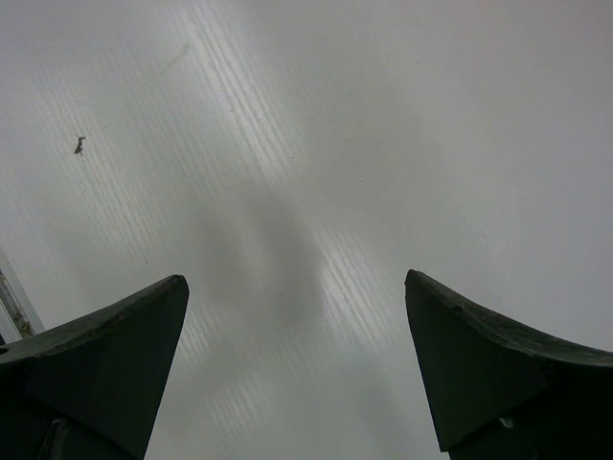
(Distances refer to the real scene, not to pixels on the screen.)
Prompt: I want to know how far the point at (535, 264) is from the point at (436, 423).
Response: Looks like 0.21 m.

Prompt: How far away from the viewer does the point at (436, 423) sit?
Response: About 0.12 m.

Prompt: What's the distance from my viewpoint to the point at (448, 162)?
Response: I'd estimate 0.27 m.

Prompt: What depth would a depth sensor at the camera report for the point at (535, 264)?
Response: That's 0.27 m.

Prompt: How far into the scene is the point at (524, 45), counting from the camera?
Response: Estimated at 0.28 m.

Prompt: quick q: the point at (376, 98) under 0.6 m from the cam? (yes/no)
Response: Yes

